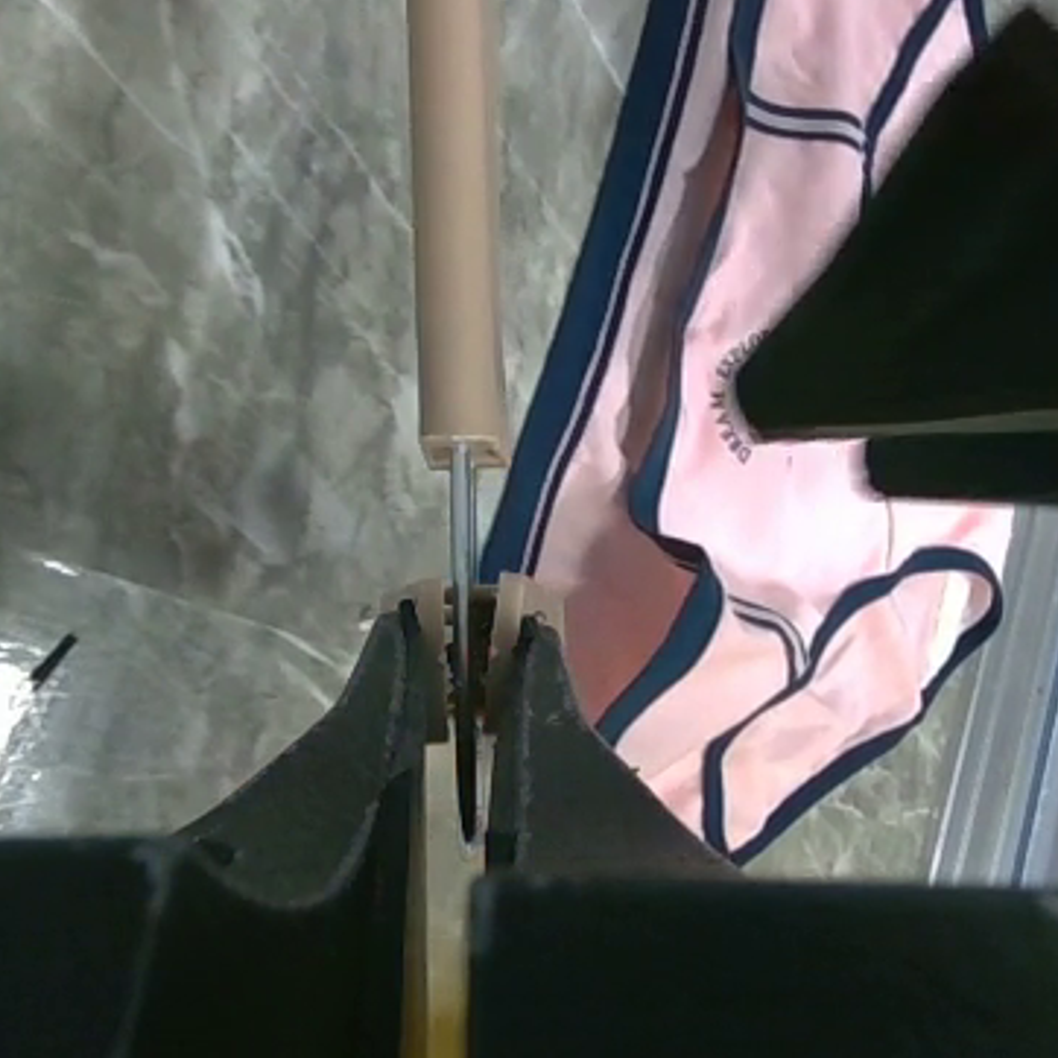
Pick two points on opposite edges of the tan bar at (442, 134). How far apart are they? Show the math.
True span ≈ 1.0 cm
Edge pixels: (413, 135), (495, 133)
Span in pixels = √((495 − 413)² + (135 − 133)²) = 82 px
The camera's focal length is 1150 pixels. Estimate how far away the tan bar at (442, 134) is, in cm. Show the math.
Distance = focal length × true span / span in pixels = 1150 × 1.0 / 82 = 14.0 cm
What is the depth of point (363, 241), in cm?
23.0
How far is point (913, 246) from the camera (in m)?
0.189
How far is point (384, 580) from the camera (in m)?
0.239
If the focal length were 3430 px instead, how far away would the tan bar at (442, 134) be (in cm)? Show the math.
Distance = focal length × true span / span in pixels = 3430 × 1.0 / 82 = 41.8 cm
